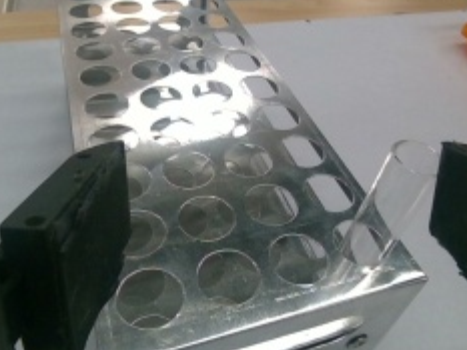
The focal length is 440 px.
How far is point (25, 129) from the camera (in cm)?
28.0
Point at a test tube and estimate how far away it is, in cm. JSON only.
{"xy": [405, 177], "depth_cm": 9.6}
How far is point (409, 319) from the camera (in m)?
0.21
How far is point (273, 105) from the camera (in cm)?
19.8
